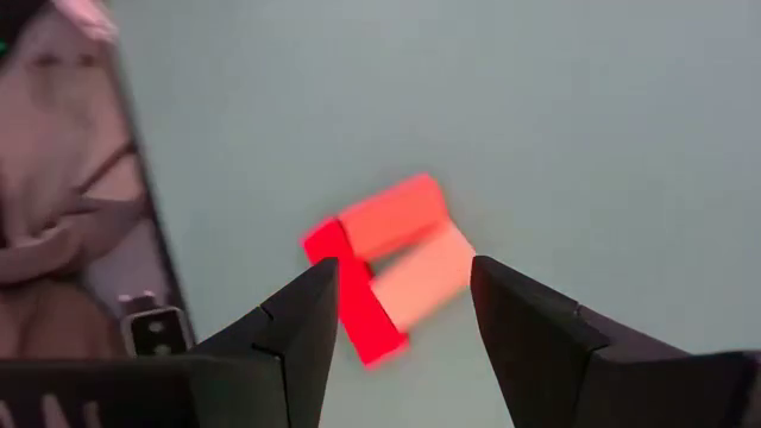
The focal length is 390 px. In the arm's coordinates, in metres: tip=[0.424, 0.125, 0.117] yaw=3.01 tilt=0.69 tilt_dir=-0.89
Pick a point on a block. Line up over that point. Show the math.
Block: at (416, 285)
Where the gripper would land: (509, 265)
Gap right in the image ~ -0.047 m
Gap up in the image ~ -0.012 m
Image right, in the arm's axes = (cos(yaw), sin(yaw)) = (cos(3.01), sin(3.01)) = (-0.991, 0.131)
Image up, in the arm's axes = (-sin(yaw), cos(yaw)) = (-0.131, -0.991)
Move = gap right * image right + gap up * image up = -0.047 * (-0.991, 0.131) + (-0.012) * (-0.131, -0.991) = (0.048, 0.006) m
New position = tip + move = (0.424, 0.125) + (0.048, 0.006) = (0.472, 0.131) m
Length of the move = sqrt(0.048**2 + 0.006**2) = 0.048 m
Lined up before moving (within 0.02 m)? 0.048 >= 0.02, so no
